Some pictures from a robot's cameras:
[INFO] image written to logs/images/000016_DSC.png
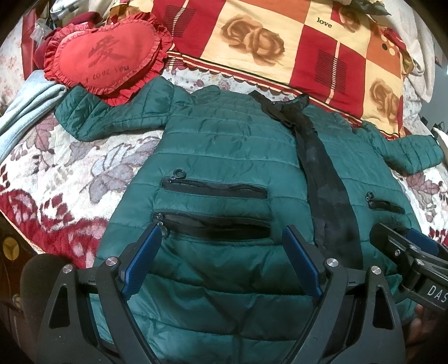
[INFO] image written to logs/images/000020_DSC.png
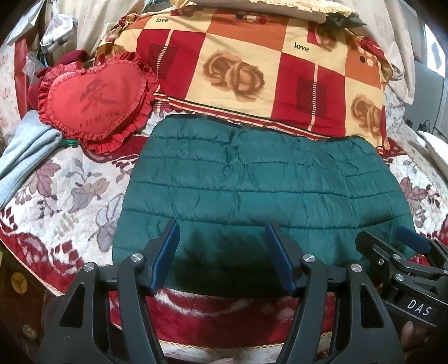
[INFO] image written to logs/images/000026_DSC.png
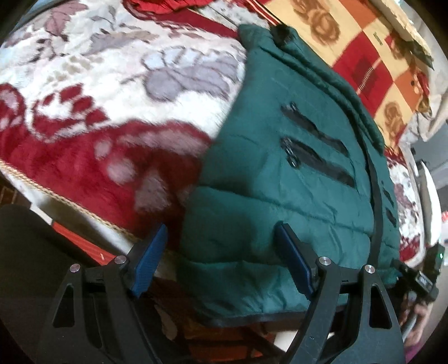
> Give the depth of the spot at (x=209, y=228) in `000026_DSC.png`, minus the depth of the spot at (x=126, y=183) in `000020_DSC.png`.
-24.4 cm
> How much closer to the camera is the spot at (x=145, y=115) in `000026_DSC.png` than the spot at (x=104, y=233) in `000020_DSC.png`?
11.1 cm
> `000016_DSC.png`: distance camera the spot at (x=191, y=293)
11.6 cm
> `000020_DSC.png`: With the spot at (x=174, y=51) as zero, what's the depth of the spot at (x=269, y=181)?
-25.7 cm
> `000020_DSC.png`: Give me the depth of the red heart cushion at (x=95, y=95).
38.0 cm
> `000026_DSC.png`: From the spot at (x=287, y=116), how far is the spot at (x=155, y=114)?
11.8 cm
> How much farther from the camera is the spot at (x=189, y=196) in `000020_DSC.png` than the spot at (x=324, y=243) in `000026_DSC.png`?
7.0 cm
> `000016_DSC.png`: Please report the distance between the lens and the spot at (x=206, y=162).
20.1 cm
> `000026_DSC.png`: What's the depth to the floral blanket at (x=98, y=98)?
11.8 cm
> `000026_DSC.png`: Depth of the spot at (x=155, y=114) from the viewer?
12.9 cm
